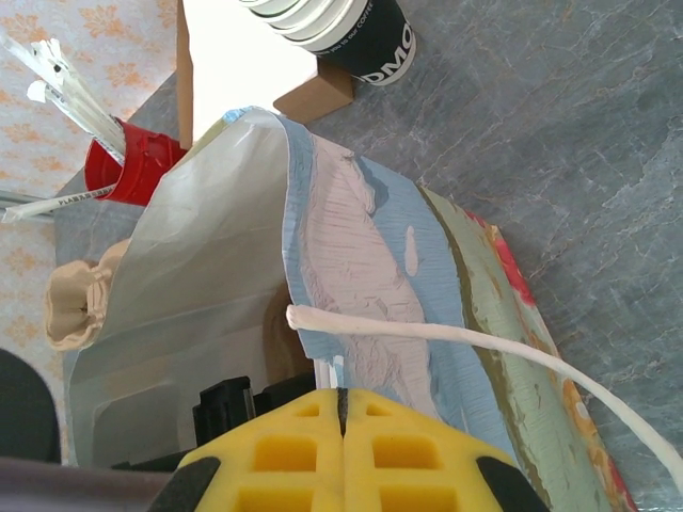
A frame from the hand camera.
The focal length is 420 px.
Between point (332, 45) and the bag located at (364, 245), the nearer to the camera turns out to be the bag located at (364, 245).
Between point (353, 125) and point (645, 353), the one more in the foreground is point (645, 353).
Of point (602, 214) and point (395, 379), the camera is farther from point (602, 214).
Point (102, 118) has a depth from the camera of 41 cm.
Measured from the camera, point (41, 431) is 9 cm away.
